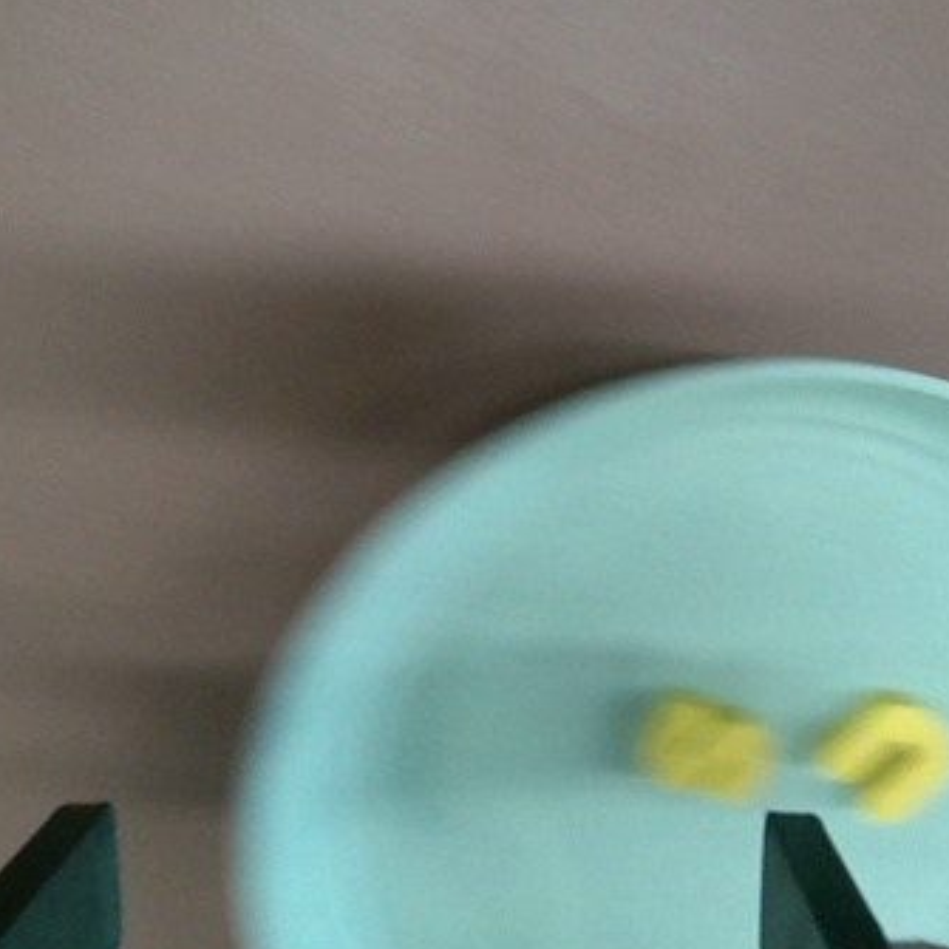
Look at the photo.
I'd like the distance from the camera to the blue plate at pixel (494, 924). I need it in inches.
9 inches

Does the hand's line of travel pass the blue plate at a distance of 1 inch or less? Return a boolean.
false

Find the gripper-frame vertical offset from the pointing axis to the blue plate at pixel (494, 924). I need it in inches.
2 inches down

